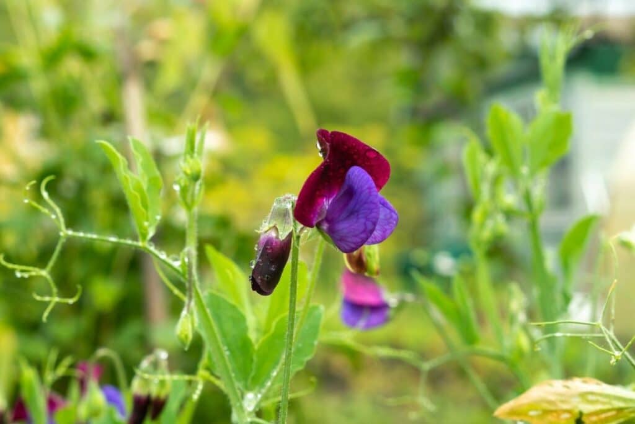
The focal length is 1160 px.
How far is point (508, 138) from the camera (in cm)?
46.0
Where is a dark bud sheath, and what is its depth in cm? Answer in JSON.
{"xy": [270, 261], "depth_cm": 33.1}
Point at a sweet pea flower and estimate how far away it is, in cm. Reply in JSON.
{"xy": [346, 193], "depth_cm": 34.1}
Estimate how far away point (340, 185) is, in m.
0.34
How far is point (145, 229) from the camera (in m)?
0.37
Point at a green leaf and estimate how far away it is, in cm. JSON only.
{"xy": [130, 189], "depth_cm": 36.7}
